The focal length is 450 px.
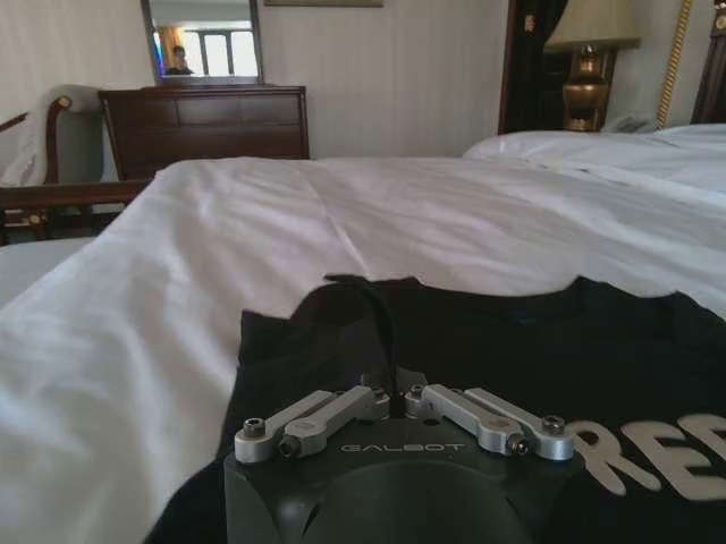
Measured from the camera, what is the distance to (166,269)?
19.98 inches

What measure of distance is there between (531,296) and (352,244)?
0.756ft

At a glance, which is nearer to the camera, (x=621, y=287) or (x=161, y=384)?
(x=161, y=384)

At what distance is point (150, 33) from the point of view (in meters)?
2.804

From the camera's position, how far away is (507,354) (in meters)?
0.340

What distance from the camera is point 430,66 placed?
3.308 meters

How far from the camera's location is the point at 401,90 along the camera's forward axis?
10.915 feet

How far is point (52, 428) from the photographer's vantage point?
26.5 cm

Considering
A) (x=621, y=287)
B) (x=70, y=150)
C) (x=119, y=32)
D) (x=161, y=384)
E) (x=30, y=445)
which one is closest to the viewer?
(x=30, y=445)

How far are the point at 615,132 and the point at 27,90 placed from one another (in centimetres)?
340.7

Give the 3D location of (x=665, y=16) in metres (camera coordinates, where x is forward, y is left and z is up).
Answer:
(2.043, -1.379, 1.206)

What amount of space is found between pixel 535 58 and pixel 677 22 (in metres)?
1.391

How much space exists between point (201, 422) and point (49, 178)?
8.770 ft

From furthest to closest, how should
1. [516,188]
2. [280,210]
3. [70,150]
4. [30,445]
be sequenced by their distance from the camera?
1. [70,150]
2. [516,188]
3. [280,210]
4. [30,445]

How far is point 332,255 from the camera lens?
0.539 m

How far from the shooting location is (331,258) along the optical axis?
0.527 metres

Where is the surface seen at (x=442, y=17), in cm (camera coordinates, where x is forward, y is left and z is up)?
(320.5, -55.9, 188.3)

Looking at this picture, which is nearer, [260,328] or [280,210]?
[260,328]

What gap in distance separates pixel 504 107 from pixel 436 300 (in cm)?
346.3

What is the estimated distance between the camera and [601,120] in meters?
2.420

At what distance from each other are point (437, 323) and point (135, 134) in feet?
9.108

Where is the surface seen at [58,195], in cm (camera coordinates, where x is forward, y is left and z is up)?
(128.8, 89.4, 24.1)

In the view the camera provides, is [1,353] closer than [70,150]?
Yes
